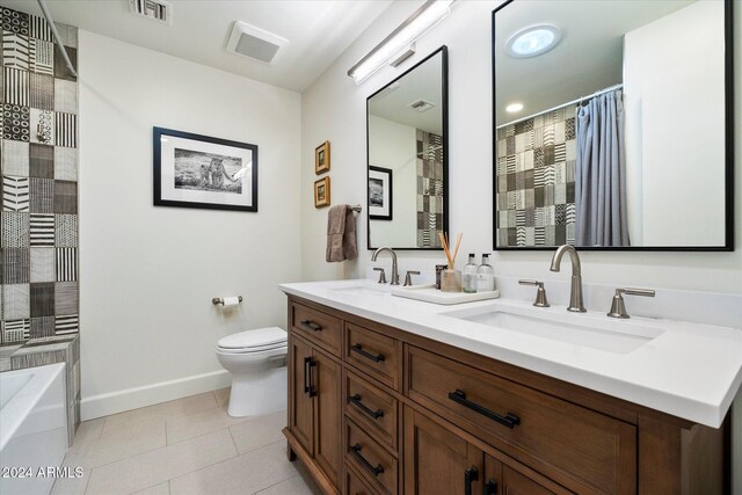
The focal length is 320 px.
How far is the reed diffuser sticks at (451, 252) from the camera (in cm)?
141.7
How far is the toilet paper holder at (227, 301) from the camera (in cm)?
245.9
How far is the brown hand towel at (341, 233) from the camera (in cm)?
211.7
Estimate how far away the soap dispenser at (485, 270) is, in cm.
125.8
